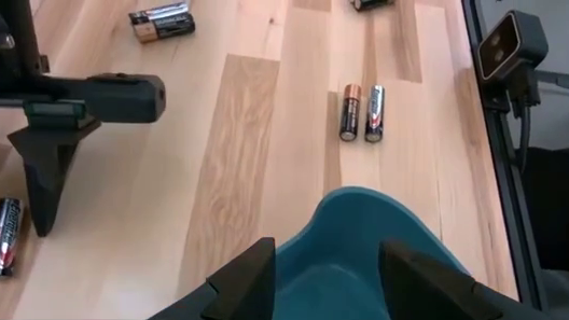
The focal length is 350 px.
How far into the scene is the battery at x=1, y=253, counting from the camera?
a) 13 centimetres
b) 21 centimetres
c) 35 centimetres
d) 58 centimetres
b
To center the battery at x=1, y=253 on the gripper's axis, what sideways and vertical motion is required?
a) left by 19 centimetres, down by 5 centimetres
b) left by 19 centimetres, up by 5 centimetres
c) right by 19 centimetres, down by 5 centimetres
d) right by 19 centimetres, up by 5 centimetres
a
